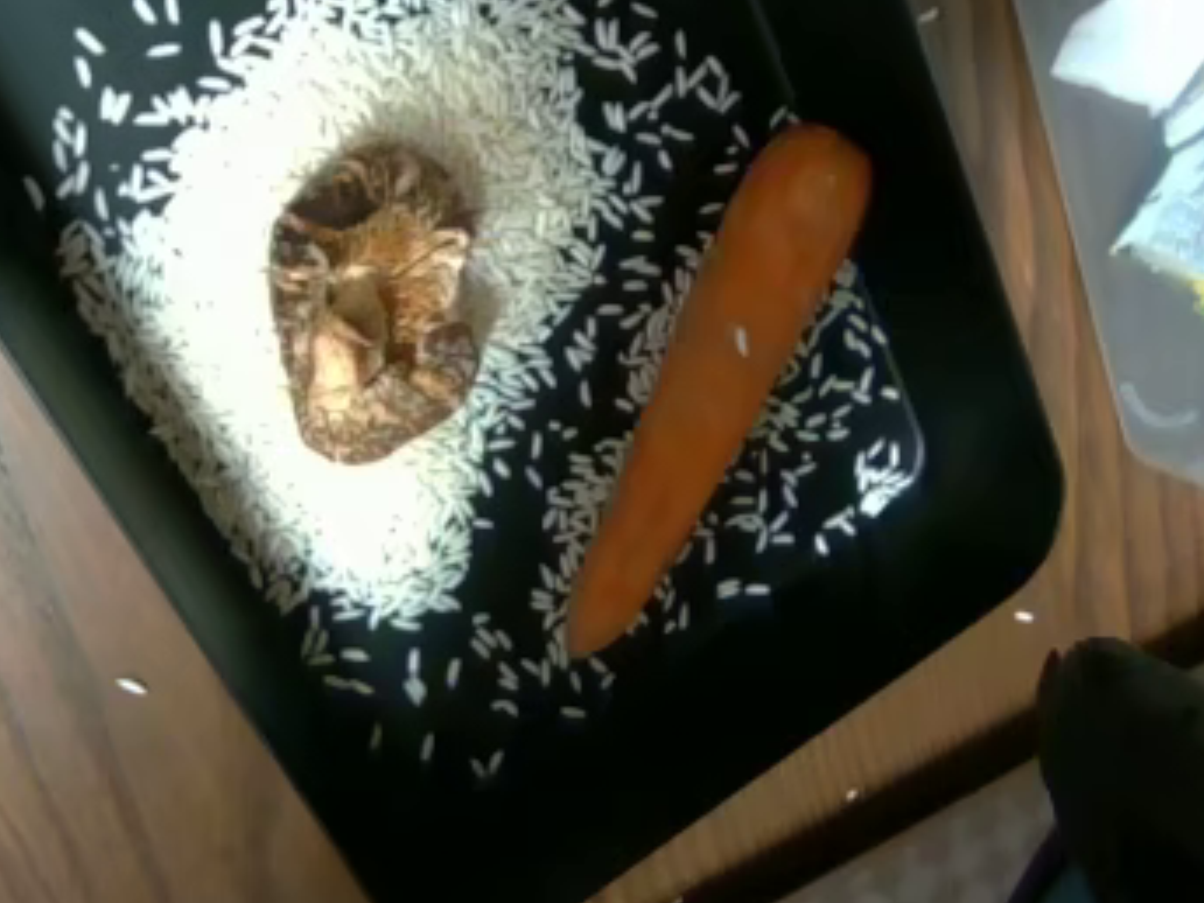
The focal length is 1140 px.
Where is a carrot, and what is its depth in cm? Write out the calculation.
Pixel: (799, 201)
Endpoints: (568, 644), (838, 134)
Span in the image = sqrt((838 - 568)^2 + (644 - 134)^2) = 577 px
Physical span: about 13.4 cm
Distance from the camera = focal length * physical span / span in the image = 1140 * 13.4 / 577 = 26.5 cm
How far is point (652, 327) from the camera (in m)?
0.274
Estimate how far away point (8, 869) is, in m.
0.252
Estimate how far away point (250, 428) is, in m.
0.246
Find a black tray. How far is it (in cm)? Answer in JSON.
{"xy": [481, 855], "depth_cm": 27.3}
